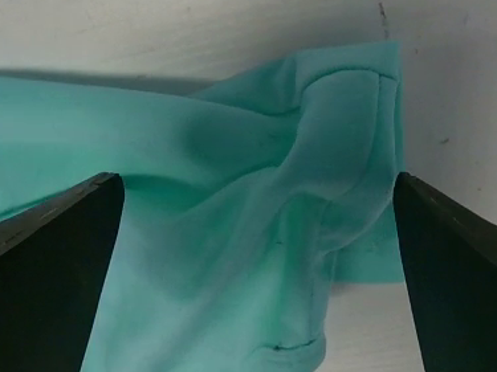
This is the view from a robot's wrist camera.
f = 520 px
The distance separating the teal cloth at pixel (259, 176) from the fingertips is 4.8 centimeters.
